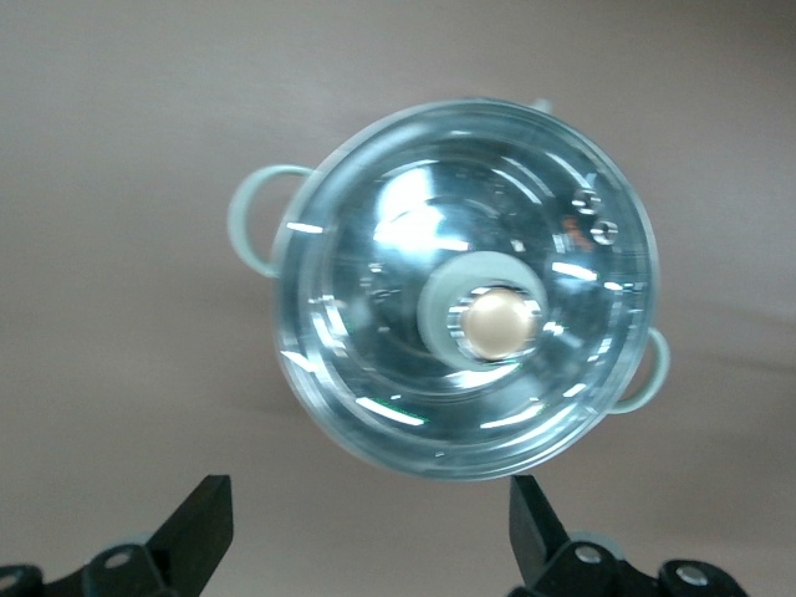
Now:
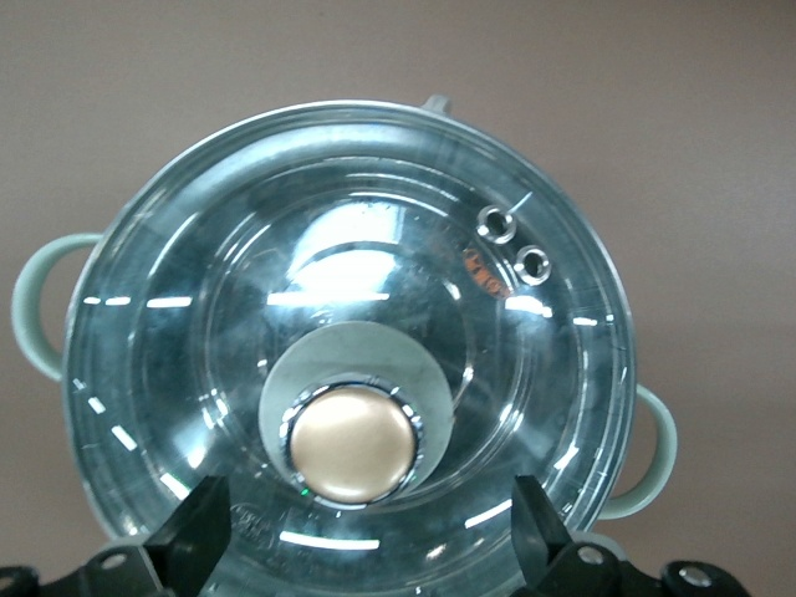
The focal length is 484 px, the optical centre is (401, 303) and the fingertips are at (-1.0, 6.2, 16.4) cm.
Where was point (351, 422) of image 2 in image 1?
[503, 311]
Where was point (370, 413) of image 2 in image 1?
[513, 306]
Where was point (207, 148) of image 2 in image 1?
[406, 115]
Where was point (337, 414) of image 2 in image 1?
[495, 305]
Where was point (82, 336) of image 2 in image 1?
[296, 238]
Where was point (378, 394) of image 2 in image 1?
[518, 296]
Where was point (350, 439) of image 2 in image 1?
[501, 321]
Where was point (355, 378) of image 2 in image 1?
[504, 284]
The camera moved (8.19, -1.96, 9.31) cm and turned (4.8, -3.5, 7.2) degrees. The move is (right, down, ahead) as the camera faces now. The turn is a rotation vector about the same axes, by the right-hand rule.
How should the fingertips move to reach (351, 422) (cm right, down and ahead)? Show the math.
Match in image 1: (503, 311)
Lens distortion: small
Corrected for the turn = (503, 311) rotated by (-4.8, 3.5, -7.2) degrees = (537, 337)
Shift in x = 537 - 351 = 186 px
Pixels from centre = 537 - 401 = 136 px
Depth = (focal length * move right - pixels from centre * move ahead) / shift = (484 * 8.19 - 136 * 9.31) / 186 = (3963.96 - 1266.16) / 186 = 2697.8 / 186 = 14.5 cm
Right of the camera = (x - centre x) * depth / focal length = (351 - 401) * 14.5 / 484 = -1.5 cm
Down from the camera = (y - centre y) * depth / focal length = (422 - 303) * 14.5 / 484 = 3.6 cm
Offset = (right, down, depth) - fingertips = (-1.5, 3.6, 14.5) - (-1.0, 6.2, 16.4) = (-0.5, -2.6, -1.9) cm
Would closing now pinch that exact spot? no
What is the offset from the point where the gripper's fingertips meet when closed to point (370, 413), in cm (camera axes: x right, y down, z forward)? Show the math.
Match in image 1: (513, 306)
Lens distortion: small
Corrected for the turn = (513, 306) rotated by (-4.8, 3.5, -7.2) degrees = (547, 331)
Shift in x = 547 - 370 = 177 px
Pixels from centre = 547 - 401 = 146 px
Depth = (focal length * move right - pixels from centre * move ahead) / shift = (484 * 8.19 - 146 * 9.31) / 177 = (3963.96 - 1359.26) / 177 = 2604.7 / 177 = 14.7 cm
Right of the camera = (x - centre x) * depth / focal length = (370 - 401) * 14.7 / 484 = -0.9 cm
Down from the camera = (y - centre y) * depth / focal length = (413 - 303) * 14.7 / 484 = 3.3 cm
Offset = (right, down, depth) - fingertips = (-0.9, 3.3, 14.7) - (-1.0, 6.2, 16.4) = (0.1, -2.9, -1.7) cm
Would closing now pinch that exact spot? no
